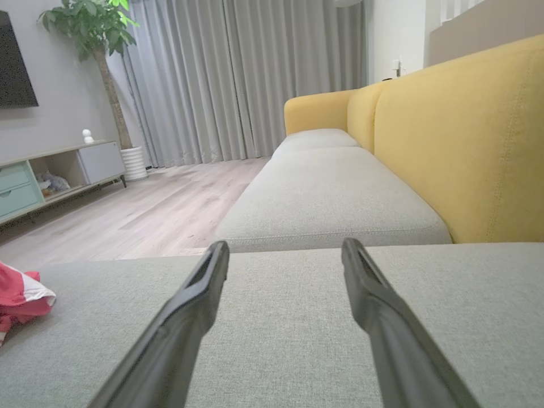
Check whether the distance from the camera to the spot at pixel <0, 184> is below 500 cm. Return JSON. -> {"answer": true}
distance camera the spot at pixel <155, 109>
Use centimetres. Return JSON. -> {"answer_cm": 379}
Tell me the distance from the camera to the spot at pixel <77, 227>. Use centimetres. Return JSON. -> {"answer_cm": 195}
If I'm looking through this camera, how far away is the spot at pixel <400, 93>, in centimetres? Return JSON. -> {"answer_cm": 107}
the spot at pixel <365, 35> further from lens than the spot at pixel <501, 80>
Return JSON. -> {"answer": true}
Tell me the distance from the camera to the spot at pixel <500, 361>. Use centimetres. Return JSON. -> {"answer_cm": 21}
